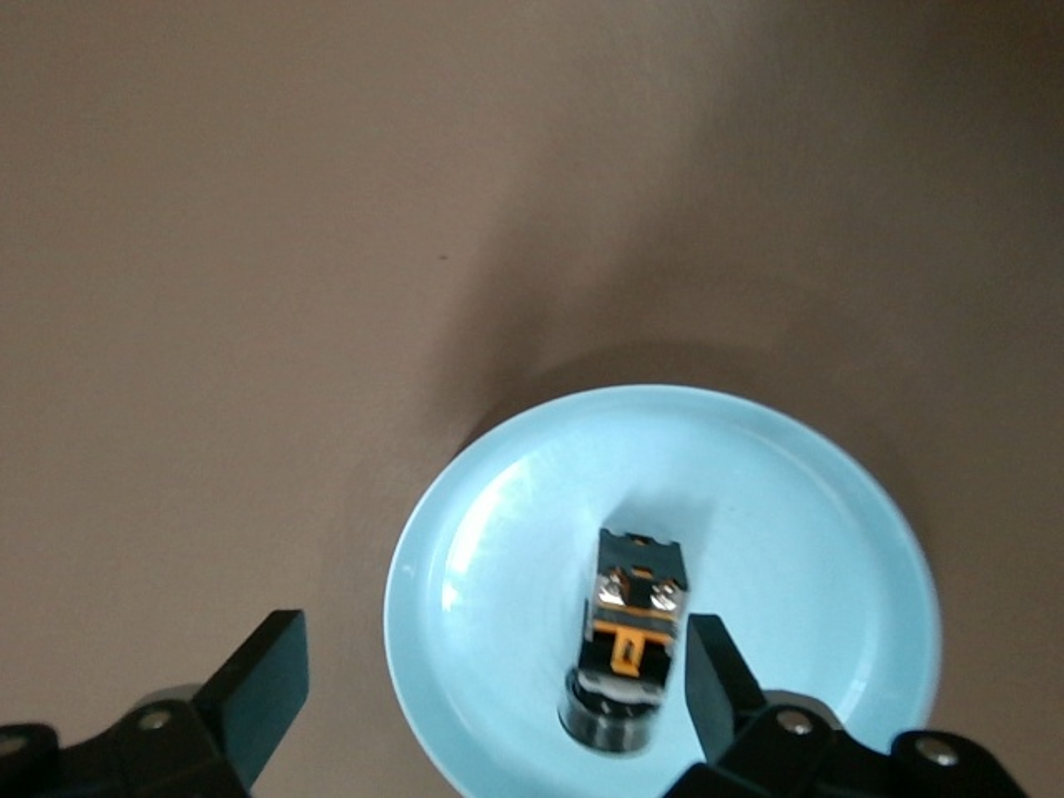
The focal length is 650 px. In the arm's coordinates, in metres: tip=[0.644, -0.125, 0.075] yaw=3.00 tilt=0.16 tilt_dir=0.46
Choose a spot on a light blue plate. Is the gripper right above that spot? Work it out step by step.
Light blue plate: at (501, 549)
Going straight down, the gripper lands at: (533, 546)
Error right in the picture ≈ -0.011 m
Error up in the picture ≈ -0.001 m
Picture right, in the arm's axes = (cos(yaw), sin(yaw)) = (cos(3.00), sin(3.00)) = (-0.990, 0.141)
Picture up, in the arm's axes = (-sin(yaw), cos(yaw)) = (-0.141, -0.990)
Move = error right · picture right + error up · picture up = -0.011 · (-0.990, 0.141) + (-0.001) · (-0.141, -0.990) = (0.011, -0.001) m
New position = tip + move = (0.644, -0.125) + (0.011, -0.001) = (0.655, -0.126) m
Length of the move = √(0.011² + (-0.001)²) = 0.011 m
Lined up (within 0.02 m)? 0.011 < 0.02, so yes
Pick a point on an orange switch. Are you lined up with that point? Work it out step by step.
Orange switch: at (635, 637)
Going straight down, the gripper lands at: (533, 546)
Error right in the picture ≈ 0.037 m
Error up in the picture ≈ -0.017 m
Picture right, in the arm's axes = (cos(yaw), sin(yaw)) = (cos(3.00), sin(3.00)) = (-0.990, 0.141)
Picture up, in the arm's axes = (-sin(yaw), cos(yaw)) = (-0.141, -0.990)
Move = error right · picture right + error up · picture up = 0.037 · (-0.990, 0.141) + (-0.017) · (-0.141, -0.990) = (-0.034, 0.022) m
New position = tip + move = (0.644, -0.125) + (-0.034, 0.022) = (0.610, -0.103) m
Length of the move = √((-0.034)² + 0.022²) = 0.040 m
Lined up (within 0.02 m)? 0.040 ≥ 0.02, so no
